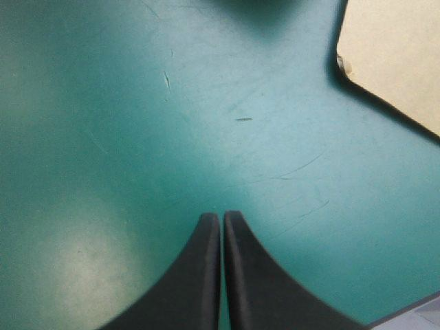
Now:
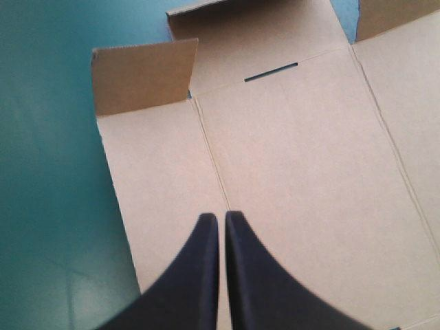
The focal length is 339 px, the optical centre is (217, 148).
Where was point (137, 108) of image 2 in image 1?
out of view
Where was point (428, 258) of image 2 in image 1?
out of view
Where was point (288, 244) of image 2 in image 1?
out of view
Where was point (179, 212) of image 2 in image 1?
out of view
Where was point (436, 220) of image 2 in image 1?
out of view
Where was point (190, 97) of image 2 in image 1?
out of view
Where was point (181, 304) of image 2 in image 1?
on the gripper
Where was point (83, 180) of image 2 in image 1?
out of view
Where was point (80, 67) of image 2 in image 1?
out of view
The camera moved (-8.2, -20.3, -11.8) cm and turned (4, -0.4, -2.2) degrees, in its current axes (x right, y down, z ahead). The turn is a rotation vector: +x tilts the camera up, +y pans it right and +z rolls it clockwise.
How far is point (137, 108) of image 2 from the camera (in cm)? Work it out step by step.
Same point in image 1: out of view, so can't triangulate
Estimated depth ~ 35.7 cm
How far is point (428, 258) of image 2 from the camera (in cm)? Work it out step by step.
Same point in image 1: out of view, so can't triangulate
Estimated depth ~ 33.5 cm
